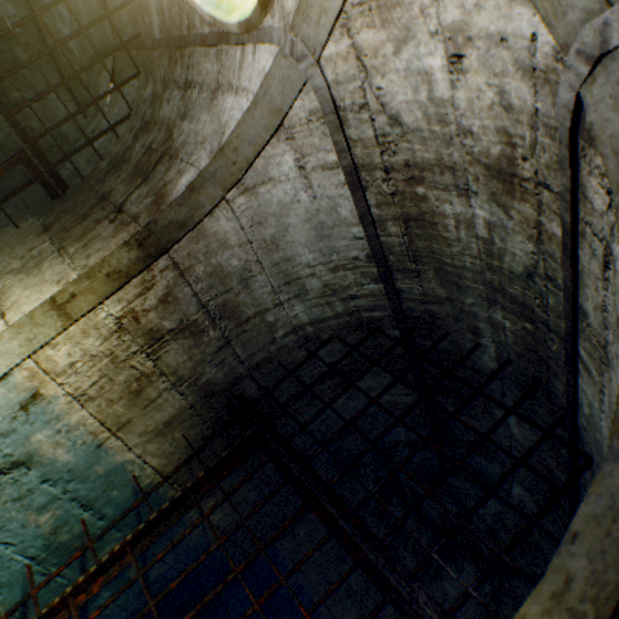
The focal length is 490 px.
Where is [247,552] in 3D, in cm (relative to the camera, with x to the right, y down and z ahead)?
(-42, 161, 320)

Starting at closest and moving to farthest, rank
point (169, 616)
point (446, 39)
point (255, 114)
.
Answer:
point (446, 39), point (255, 114), point (169, 616)

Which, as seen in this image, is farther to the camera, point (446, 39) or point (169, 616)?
point (169, 616)

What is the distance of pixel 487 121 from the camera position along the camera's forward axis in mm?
1373

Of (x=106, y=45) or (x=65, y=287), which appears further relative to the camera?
(x=106, y=45)

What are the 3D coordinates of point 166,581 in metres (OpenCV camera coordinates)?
(-0.84, 1.59, 2.77)

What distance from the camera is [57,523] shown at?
85.9 inches

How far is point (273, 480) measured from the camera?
2981 millimetres

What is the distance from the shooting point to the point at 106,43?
10.5ft

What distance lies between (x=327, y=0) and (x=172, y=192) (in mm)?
958

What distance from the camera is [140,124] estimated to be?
2636mm

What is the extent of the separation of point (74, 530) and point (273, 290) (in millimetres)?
1495

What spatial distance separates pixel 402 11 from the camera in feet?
4.44

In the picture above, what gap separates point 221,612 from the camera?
5750mm

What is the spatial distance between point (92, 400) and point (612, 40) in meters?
2.05

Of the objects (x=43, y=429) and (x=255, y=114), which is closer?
(x=255, y=114)

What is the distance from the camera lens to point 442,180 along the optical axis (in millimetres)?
1678

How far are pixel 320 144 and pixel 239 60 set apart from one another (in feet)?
1.52

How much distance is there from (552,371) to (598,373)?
0.45 m

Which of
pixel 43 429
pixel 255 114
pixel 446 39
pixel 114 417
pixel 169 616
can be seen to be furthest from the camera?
pixel 169 616

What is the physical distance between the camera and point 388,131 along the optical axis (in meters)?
1.67

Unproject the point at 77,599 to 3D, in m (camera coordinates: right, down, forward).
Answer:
(-0.99, 1.24, 2.00)

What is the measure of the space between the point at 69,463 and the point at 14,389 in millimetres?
461
